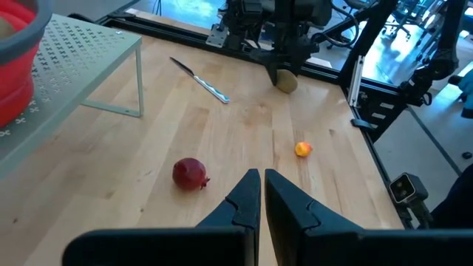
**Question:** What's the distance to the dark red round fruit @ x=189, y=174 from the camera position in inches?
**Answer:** The depth is 13.4 inches.

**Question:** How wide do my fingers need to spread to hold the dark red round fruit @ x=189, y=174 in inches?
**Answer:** Looks like 1.8 inches.

